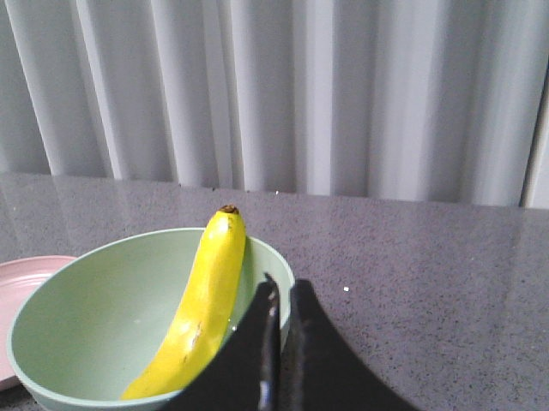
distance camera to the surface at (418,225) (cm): 59
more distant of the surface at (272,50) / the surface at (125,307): surface at (272,50)
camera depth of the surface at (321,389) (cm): 7
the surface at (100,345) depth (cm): 35
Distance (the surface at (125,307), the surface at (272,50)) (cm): 45
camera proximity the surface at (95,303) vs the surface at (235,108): surface at (95,303)
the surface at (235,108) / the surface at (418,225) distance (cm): 35
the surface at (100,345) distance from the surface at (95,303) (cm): 4
